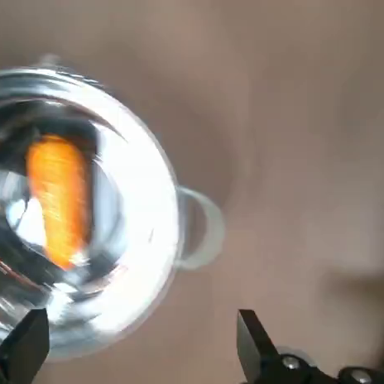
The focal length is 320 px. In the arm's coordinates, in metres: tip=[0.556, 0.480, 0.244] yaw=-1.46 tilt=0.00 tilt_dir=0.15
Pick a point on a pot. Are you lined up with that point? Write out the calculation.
Pot: at (145, 215)
Where the gripper would land: (154, 238)
Error right in the image ≈ -0.010 m
Error up in the image ≈ 0.016 m
Image right, in the arm's axes = (cos(yaw), sin(yaw)) = (cos(-1.46), sin(-1.46)) = (0.111, -0.994)
Image up, in the arm's axes = (-sin(yaw), cos(yaw)) = (0.994, 0.111)
Move = error right × image right + error up × image up = -0.010 × (0.111, -0.994) + 0.016 × (0.994, 0.111) = (0.015, 0.012) m
Target = tip + move = (0.556, 0.480) + (0.015, 0.012) = (0.571, 0.492) m
Length of the move = √(0.015² + 0.012²) = 0.019 m
Lined up (within 0.02 m)? 0.019 < 0.02, so yes
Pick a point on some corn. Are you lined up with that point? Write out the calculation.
Corn: at (59, 200)
Where the gripper would land: (154, 238)
Error right in the image ≈ -0.096 m
Error up in the image ≈ 0.036 m
Image right, in the arm's axes = (cos(yaw), sin(yaw)) = (cos(-1.46), sin(-1.46)) = (0.111, -0.994)
Image up, in the arm's axes = (-sin(yaw), cos(yaw)) = (0.994, 0.111)
Move = error right × image right + error up × image up = -0.096 × (0.111, -0.994) + 0.036 × (0.994, 0.111) = (0.025, 0.099) m
Target = tip + move = (0.556, 0.480) + (0.025, 0.099) = (0.581, 0.579) m
Length of the move = √(0.025² + 0.099²) = 0.102 m
Lined up (within 0.02 m)? 0.102 ≥ 0.02, so no
